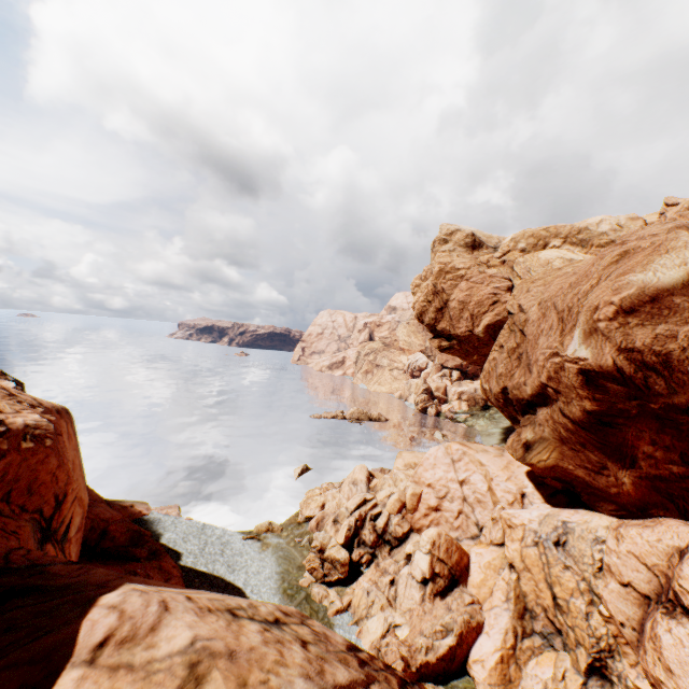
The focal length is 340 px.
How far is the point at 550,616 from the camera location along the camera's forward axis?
1989 centimetres

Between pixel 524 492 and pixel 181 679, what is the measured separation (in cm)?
2705

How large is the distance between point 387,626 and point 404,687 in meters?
20.9

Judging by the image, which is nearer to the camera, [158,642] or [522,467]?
[158,642]

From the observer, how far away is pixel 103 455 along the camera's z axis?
4550 cm

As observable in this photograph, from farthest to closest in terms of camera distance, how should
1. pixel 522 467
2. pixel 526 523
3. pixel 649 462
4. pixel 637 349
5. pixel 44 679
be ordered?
pixel 522 467, pixel 526 523, pixel 649 462, pixel 637 349, pixel 44 679

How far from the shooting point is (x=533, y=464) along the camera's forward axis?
72.2 ft

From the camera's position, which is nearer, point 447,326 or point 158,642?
point 158,642

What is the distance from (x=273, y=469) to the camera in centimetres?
4647

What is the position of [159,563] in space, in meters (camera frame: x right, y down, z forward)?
(-11.87, 14.08, 22.14)

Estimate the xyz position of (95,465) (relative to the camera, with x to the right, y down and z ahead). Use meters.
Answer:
(-30.81, 14.97, 42.59)

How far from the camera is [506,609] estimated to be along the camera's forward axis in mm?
21250

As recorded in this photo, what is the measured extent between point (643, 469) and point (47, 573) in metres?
23.3

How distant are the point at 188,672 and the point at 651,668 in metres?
19.9

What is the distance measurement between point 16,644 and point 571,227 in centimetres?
6835

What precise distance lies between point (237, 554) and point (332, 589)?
27.0 ft

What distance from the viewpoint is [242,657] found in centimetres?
448

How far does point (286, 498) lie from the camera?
3928 cm

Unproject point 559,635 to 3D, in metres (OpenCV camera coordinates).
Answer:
(12.18, 16.51, 19.53)

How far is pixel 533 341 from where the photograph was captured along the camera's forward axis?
21016mm

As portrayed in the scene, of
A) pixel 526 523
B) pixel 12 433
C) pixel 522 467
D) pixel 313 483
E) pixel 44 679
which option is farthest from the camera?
pixel 313 483

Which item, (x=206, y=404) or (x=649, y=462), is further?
(x=206, y=404)

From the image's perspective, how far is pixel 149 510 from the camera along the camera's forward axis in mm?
33781
